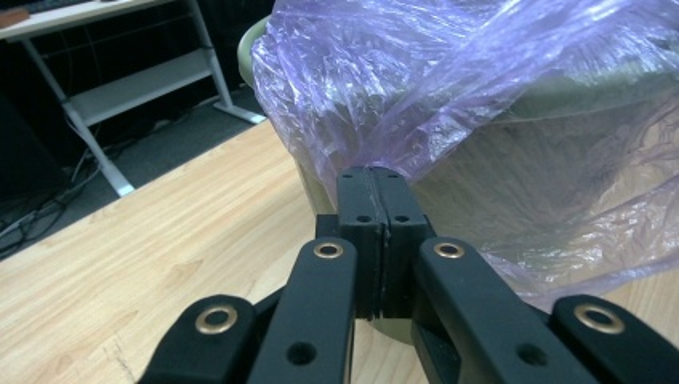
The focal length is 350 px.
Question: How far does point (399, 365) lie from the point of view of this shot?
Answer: Around 23.3 centimeters.

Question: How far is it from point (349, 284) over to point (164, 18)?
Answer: Somewhere around 216.8 centimeters.

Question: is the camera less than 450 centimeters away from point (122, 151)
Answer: yes

